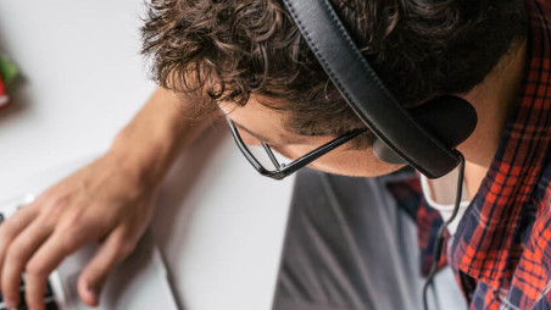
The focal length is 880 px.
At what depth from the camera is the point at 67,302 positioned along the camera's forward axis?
3.08ft

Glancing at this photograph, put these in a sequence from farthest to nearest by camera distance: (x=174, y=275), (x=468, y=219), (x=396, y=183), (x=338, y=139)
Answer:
(x=396, y=183)
(x=174, y=275)
(x=468, y=219)
(x=338, y=139)

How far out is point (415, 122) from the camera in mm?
626

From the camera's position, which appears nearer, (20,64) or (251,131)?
(251,131)

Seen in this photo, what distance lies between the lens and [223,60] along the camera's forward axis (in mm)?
657

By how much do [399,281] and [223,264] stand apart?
13.2 inches

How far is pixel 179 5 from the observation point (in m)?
0.68

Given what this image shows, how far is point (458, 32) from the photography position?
2.08 feet

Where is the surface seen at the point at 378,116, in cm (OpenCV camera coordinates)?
(7, -3, 61)

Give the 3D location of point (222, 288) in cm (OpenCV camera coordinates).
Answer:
(-6, 15, 95)

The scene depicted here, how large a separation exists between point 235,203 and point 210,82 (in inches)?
12.7

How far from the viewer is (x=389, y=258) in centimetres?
122

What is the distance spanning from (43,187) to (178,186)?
0.15m

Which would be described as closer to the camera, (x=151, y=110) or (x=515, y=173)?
(x=515, y=173)

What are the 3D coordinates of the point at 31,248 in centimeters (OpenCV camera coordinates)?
(-26, 10, 92)

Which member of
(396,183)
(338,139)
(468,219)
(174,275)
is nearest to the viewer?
(338,139)

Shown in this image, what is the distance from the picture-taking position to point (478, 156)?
813 mm

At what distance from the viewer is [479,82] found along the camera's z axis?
683mm

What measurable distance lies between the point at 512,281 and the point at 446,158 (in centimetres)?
22

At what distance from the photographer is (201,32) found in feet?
2.17

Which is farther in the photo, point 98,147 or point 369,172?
point 98,147

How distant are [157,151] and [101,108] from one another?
113 mm

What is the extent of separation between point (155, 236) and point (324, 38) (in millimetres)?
460
